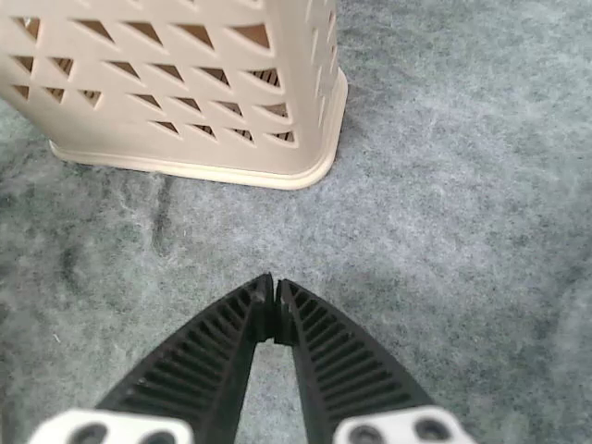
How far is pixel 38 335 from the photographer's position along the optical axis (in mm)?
172

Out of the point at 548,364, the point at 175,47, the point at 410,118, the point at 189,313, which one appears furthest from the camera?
the point at 410,118

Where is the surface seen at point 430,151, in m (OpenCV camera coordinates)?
(0.055, -0.031, 0.182)

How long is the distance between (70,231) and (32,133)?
6.9 cm

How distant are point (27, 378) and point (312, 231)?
127 mm

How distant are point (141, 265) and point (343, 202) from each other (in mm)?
91

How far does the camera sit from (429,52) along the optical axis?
20.4 cm

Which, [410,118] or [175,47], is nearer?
[175,47]

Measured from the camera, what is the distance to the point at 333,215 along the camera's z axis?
0.176 m

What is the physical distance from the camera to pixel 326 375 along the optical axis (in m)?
0.090

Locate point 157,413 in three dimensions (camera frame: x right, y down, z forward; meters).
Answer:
(-0.028, 0.036, 0.079)

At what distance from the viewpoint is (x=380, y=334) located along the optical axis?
0.154 meters

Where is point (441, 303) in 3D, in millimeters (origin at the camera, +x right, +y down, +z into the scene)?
(51, 30, 156)

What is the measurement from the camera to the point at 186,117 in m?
0.153

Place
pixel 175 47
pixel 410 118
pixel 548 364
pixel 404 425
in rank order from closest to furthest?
pixel 404 425
pixel 175 47
pixel 548 364
pixel 410 118

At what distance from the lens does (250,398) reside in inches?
5.95

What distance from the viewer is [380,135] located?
0.189 metres

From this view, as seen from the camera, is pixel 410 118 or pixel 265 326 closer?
pixel 265 326

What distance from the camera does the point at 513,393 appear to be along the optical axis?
14.0 centimetres

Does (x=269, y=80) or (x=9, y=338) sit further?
(x=9, y=338)

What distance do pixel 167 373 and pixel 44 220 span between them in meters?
0.144

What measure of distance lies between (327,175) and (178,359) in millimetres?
111

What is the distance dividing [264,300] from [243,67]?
0.223ft
